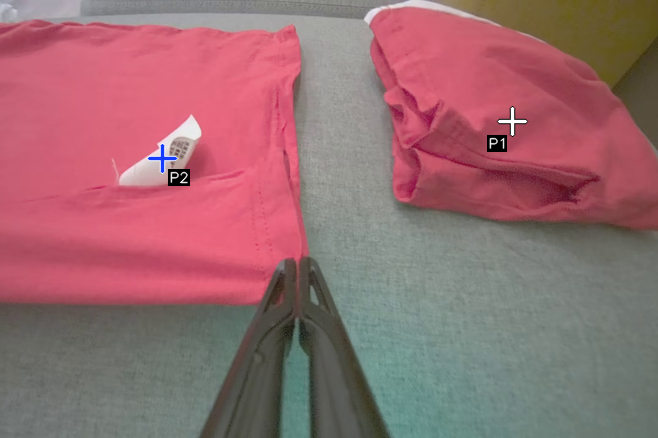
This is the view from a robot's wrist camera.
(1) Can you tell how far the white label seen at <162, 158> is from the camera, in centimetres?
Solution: The depth is 14 centimetres.
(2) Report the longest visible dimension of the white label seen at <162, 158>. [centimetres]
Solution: Around 4 centimetres long.
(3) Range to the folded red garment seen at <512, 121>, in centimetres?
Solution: Close to 15 centimetres.
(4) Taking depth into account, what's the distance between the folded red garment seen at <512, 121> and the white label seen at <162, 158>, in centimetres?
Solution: I get 18 centimetres.
